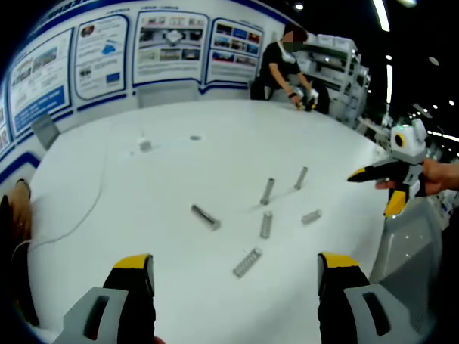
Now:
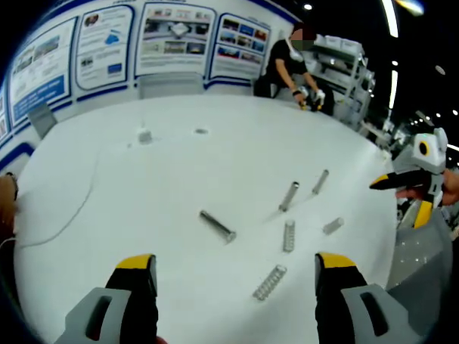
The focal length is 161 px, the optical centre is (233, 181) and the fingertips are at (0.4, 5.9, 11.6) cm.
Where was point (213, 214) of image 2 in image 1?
[202, 207]
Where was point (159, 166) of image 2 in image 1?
[158, 171]
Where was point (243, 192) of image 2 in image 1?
[229, 189]
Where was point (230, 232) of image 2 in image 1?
[214, 221]
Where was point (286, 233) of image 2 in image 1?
[264, 222]
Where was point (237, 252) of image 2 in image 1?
[220, 237]
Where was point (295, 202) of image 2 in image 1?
[275, 196]
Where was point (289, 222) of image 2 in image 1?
[267, 213]
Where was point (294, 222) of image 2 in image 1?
[272, 213]
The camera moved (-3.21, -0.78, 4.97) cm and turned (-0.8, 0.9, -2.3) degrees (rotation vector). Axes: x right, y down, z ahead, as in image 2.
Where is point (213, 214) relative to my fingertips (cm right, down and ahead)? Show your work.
Same point in image 1: (202, 207)
Lens distortion: small
Corrected for the turn = (202, 207) rotated by (0.8, -0.9, 2.3) degrees = (198, 203)
Disparity in x = 198 − 213 = -15 px
Pixels from centre = 198 − 233 = -35 px
Depth = (focal length × move right − pixels from centre × move ahead) ÷ disparity = (161 × (-3.21) − (-35) × 4.97) ÷ (-15) = (-516.81 − (-173.95)) ÷ (-15) = -342.86 ÷ (-15) = 22.9 cm
Right of the camera ≈ -3.0 cm
Down from the camera ≈ 4.8 cm
From the fingertips = (right, down, depth) − fingertips = (-3.0, 4.8, 22.9) − (0.4, 5.9, 11.6) = (-3.4, -1.1, 11.3) cm
Between the fingers? no
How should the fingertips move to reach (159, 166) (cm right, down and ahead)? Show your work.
Same point in image 1: (158, 171)
Lens distortion: small
Corrected for the turn = (158, 171) rotated by (0.8, -0.9, 2.3) degrees = (155, 166)
Disparity in x = 155 − 159 = -4 px, too small to triangulate
Depth ≈ 29.6 cm
Right of the camera ≈ -14.8 cm
Down from the camera ≈ -3.0 cm
From the fingertips = (right, down, depth) − fingertips = (-14.8, -3.0, 29.6) − (0.4, 5.9, 11.6) = (-15.2, -8.9, 18.0) cm
Between the fingers? no
